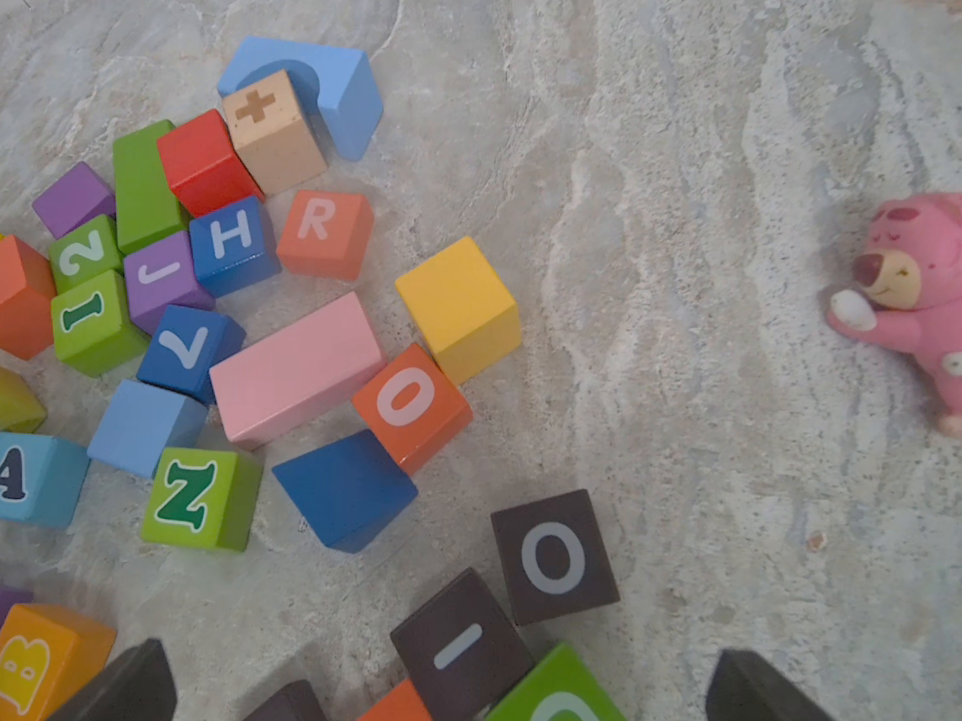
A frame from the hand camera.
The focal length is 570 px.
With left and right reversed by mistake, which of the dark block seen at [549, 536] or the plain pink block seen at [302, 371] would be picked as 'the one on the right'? the plain pink block
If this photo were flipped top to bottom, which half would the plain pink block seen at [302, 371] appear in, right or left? left
